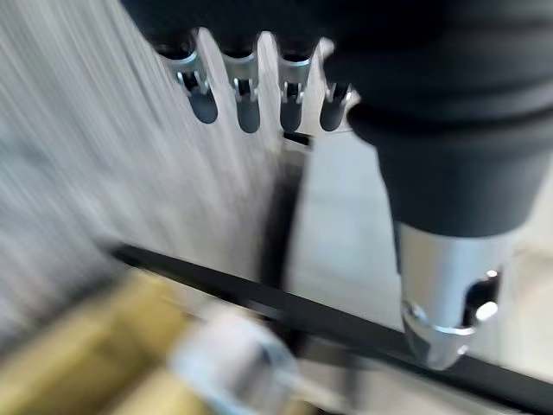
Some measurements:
From this vantage point, how far off is pixel x=226, y=51?
A. 11.8 cm B. 7.6 cm
A. 11.8 cm

Looking at this photo, would you say pixel x=448, y=241 is nearer to the camera than pixel x=419, y=317?
A. Yes B. No
A. Yes

Which one is more in the foreground, pixel x=433, y=334 or pixel x=481, y=190?
A. pixel x=433, y=334 B. pixel x=481, y=190
B. pixel x=481, y=190

